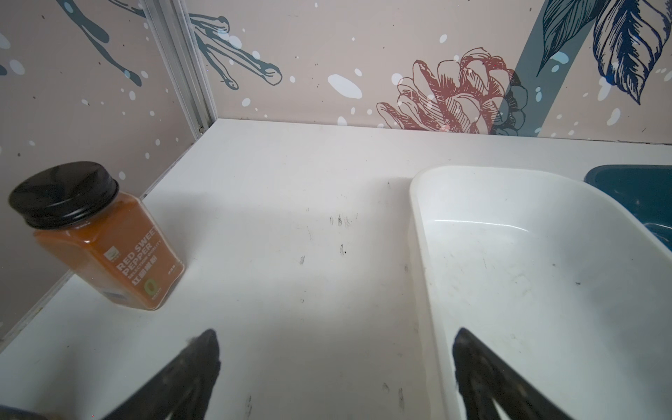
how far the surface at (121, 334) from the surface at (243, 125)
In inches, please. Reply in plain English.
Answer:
Straight-line distance, the surface at (121, 334) to the surface at (243, 125): 12.8 inches.
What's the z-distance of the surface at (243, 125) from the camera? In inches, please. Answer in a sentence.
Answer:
From the viewpoint of this photo, the surface at (243, 125) is 16.3 inches away.
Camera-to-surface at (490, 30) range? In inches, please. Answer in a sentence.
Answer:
Along the camera's viewing axis, the surface at (490, 30) is 14.2 inches out.
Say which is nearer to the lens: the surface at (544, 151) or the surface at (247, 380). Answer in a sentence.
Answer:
Of the two, the surface at (544, 151) and the surface at (247, 380), the one nearest the camera is the surface at (247, 380).
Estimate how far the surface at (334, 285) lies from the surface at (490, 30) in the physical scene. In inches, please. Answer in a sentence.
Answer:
The Euclidean distance from the surface at (490, 30) to the surface at (334, 285) measures 16.8 inches.
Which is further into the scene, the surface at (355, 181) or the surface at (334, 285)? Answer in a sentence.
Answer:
Between the surface at (355, 181) and the surface at (334, 285), the greater distance from the camera belongs to the surface at (355, 181).
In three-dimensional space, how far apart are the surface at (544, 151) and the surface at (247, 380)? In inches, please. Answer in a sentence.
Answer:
The actual distance between the surface at (544, 151) and the surface at (247, 380) is close to 19.1 inches.
